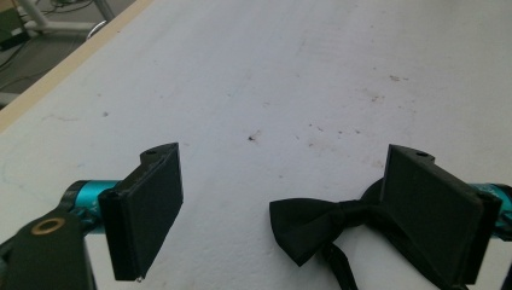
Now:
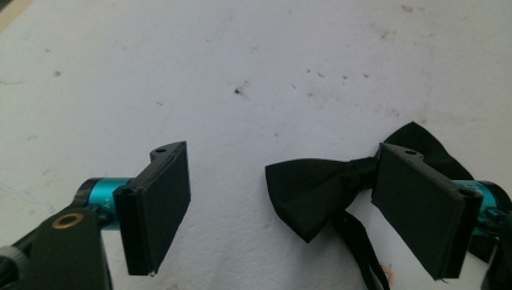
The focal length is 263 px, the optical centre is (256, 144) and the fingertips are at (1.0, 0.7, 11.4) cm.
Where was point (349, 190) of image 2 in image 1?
[336, 226]
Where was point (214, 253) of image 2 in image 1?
[223, 272]
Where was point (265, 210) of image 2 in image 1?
[267, 239]
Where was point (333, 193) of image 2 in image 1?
[323, 227]
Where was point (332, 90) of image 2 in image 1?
[329, 142]
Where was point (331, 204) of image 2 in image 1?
[321, 236]
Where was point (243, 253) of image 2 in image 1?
[247, 274]
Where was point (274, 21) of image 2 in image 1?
[285, 82]
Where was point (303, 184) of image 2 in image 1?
[299, 218]
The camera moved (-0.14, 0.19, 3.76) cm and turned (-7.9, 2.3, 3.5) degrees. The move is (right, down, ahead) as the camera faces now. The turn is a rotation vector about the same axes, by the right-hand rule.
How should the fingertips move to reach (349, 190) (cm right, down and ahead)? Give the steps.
Same point in image 1: (336, 226)
Lens distortion: small
Without the rotation = (336, 226) rotated by (7.9, -2.3, -3.5) degrees = (326, 183)
Parallax in x = 326 − 349 = -23 px
Pixels from centre = 326 − 256 = 70 px
Depth = (focal length × move right − pixels from centre × move ahead) ÷ parallax = (263 × (-0.14) − 70 × 3.76) ÷ (-23) = (-36.82 − 263.2) ÷ (-23) = -300.02 ÷ (-23) = 13.0 cm
Right of the camera = (x − centre x) × depth ÷ focal length = (349 − 256) × 13.0 ÷ 263 = 4.6 cm
Down from the camera = (y − centre y) × depth ÷ focal length = (190 − 144) × 13.0 ÷ 263 = 2.3 cm
From the fingertips = (right, down, depth) − fingertips = (4.6, 2.3, 13.0) − (1.0, 0.7, 11.4) = (3.6, 1.6, 1.6) cm
Between the fingers? no
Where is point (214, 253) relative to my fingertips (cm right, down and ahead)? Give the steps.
Same point in image 1: (223, 272)
Lens distortion: small
Without the rotation = (223, 272) rotated by (7.9, -2.3, -3.5) degrees = (221, 232)
Parallax in y = 232 − 253 = -21 px
Pixels from centre = 232 − 144 = 88 px
Depth = (focal length × move down − pixels from centre × move ahead) ÷ parallax = (263 × 0.19 − 88 × 3.76) ÷ (-21) = (49.97 − 330.88) ÷ (-21) = -280.91 ÷ (-21) = 13.4 cm
Right of the camera = (x − centre x) × depth ÷ focal length = (214 − 256) × 13.4 ÷ 263 = -2.1 cm
Down from the camera = (y − centre y) × depth ÷ focal length = (253 − 144) × 13.4 ÷ 263 = 5.6 cm
From the fingertips = (right, down, depth) − fingertips = (-2.1, 5.6, 13.4) − (1.0, 0.7, 11.4) = (-3.1, 4.9, 2.0) cm
Between the fingers? no
